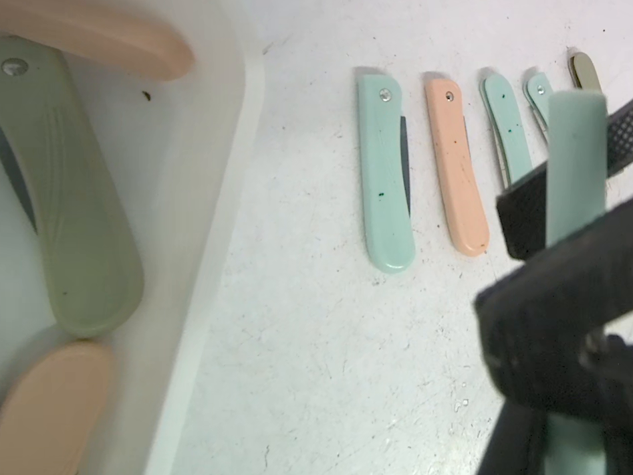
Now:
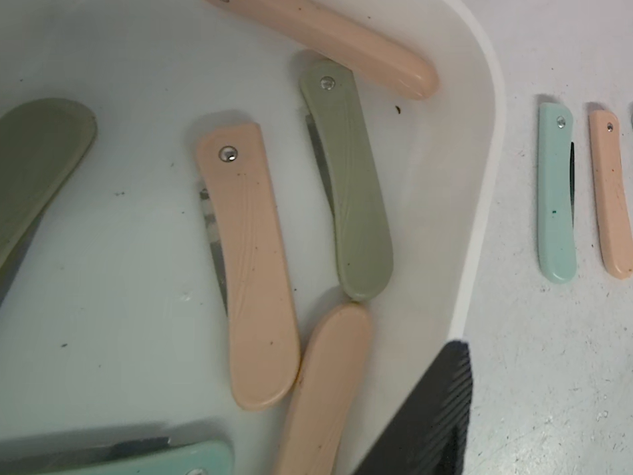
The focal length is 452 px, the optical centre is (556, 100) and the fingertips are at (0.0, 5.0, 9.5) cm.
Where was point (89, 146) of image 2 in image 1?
out of view
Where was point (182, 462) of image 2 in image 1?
out of view
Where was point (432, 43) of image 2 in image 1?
[170, 8]
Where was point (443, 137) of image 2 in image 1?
[203, 125]
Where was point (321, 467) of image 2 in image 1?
out of view
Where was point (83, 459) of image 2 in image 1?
out of view
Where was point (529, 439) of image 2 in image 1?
[367, 451]
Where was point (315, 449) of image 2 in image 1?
out of view
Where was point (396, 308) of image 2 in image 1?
[148, 337]
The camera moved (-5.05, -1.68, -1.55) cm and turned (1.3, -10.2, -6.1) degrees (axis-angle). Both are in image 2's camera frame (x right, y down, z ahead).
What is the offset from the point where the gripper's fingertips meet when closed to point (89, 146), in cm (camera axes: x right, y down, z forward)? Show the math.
In image 1: out of view, so can't triangulate
Estimated depth ≈ 15.1 cm
Right of the camera ≈ -15.7 cm
Down from the camera ≈ 1.4 cm
Offset = (right, down, depth) - fingertips = (-15.7, 1.4, 15.1) - (0.0, 5.0, 9.5) = (-15.7, -3.6, 5.6) cm
Between the fingers? no
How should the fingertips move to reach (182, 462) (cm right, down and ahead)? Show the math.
In image 1: out of view, so can't triangulate
Estimated depth ≈ 14.8 cm
Right of the camera ≈ -12.4 cm
Down from the camera ≈ 11.1 cm
Offset = (right, down, depth) - fingertips = (-12.4, 11.1, 14.8) - (0.0, 5.0, 9.5) = (-12.4, 6.1, 5.3) cm
Between the fingers? no
